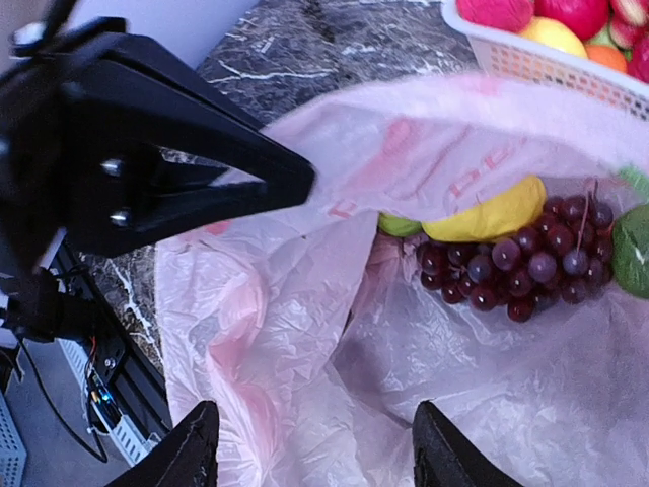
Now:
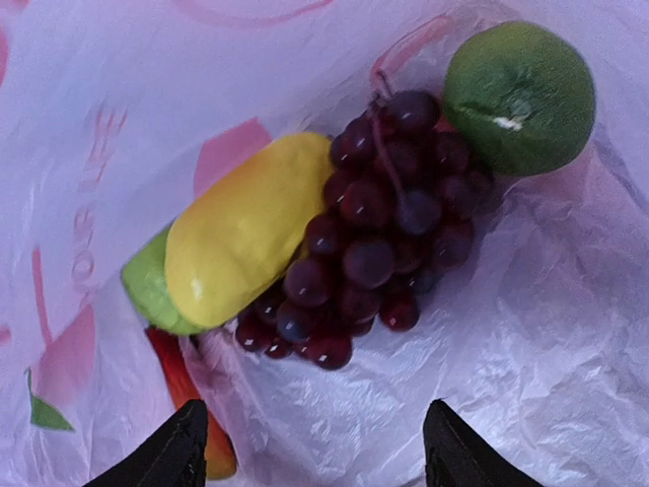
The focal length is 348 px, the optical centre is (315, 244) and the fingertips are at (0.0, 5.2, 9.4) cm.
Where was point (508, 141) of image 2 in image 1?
[633, 264]
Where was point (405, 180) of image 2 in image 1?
[582, 243]
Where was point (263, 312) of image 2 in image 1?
[452, 252]
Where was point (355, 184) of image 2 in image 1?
[558, 226]
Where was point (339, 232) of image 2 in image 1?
[535, 242]
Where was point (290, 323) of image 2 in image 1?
[478, 268]
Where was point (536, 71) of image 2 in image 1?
out of view
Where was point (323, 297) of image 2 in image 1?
[508, 267]
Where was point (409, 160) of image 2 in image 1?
[589, 236]
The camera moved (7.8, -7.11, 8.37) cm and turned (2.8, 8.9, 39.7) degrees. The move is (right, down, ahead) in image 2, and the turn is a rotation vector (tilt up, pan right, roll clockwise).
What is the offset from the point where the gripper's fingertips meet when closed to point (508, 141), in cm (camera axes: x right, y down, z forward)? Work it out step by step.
Same point in image 1: (633, 264)
Lens distortion: too large to triangulate
Estimated depth ≈ 12.7 cm
Right of the camera ≈ 8.2 cm
Down from the camera ≈ -4.3 cm
Offset = (right, down, depth) − fingertips = (8.2, -4.3, 12.7) − (0.0, 5.2, 9.4) = (8.2, -9.5, 3.3) cm
Would the fingertips close on that exact spot? no
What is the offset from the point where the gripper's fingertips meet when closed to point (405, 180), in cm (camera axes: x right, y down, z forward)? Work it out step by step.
Same point in image 1: (582, 243)
Lens distortion: too large to triangulate
Estimated depth ≈ 13.2 cm
Right of the camera = (x − centre x) × depth ÷ focal length = (405 − 315) × 13.2 ÷ 348 = 3.4 cm
Down from the camera = (y − centre y) × depth ÷ focal length = (180 − 244) × 13.2 ÷ 348 = -2.4 cm
Offset = (right, down, depth) − fingertips = (3.4, -2.4, 13.2) − (0.0, 5.2, 9.4) = (3.4, -7.6, 3.8) cm
Would the fingertips close on that exact spot? no
